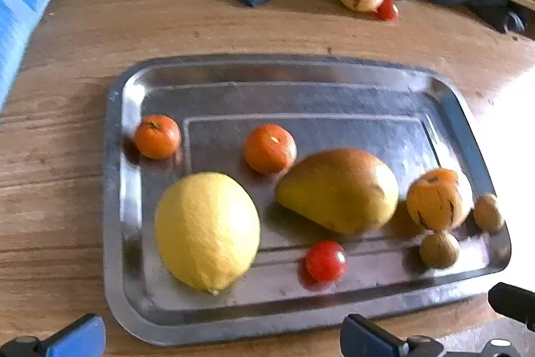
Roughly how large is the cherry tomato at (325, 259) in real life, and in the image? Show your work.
Actual size: about 2.5 cm
Edges: (325, 241), (325, 282)
Size in the image = 282 - 241 = 41 px
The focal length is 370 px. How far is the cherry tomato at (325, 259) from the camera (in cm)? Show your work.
Distance from the camera = focal length * actual size / size in the image = 370 * 2.5 / 41 = 22.6 cm
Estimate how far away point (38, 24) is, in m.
0.29
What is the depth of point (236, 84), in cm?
27.1
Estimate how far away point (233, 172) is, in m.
0.25
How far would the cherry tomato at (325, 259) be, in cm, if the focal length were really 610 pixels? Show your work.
Distance from the camera = focal length * actual size / size in the image = 610 * 2.5 / 41 = 37.2 cm
